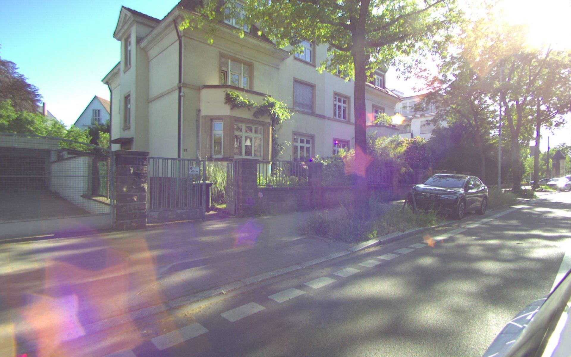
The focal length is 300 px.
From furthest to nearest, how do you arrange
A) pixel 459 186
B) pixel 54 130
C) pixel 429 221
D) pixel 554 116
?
pixel 554 116 → pixel 54 130 → pixel 459 186 → pixel 429 221

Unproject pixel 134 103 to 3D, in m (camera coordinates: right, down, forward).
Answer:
(-7.93, -3.68, 15.87)

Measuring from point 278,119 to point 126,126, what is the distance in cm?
869

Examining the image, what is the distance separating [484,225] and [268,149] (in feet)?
30.9

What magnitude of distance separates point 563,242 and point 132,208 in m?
10.1

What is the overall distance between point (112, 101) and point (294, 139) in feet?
45.2

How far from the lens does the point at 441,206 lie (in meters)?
8.96

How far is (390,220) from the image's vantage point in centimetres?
822

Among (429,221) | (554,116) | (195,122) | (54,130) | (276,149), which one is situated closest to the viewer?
(429,221)

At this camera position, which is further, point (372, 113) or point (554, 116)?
point (554, 116)

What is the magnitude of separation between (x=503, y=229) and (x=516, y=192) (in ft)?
46.8

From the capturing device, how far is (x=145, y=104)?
16.1 meters

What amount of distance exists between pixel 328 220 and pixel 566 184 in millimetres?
39595

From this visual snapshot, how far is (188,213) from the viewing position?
8.22m

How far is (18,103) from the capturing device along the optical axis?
35817 millimetres

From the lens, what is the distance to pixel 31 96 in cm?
3798

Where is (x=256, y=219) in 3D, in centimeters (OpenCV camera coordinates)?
(-73, 126, 871)

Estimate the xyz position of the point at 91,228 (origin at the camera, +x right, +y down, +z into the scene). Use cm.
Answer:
(-426, 115, 660)

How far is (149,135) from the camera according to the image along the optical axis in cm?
1611

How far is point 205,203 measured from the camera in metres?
10.5

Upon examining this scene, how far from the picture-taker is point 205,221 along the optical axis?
811 centimetres

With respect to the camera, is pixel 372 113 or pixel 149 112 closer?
pixel 149 112
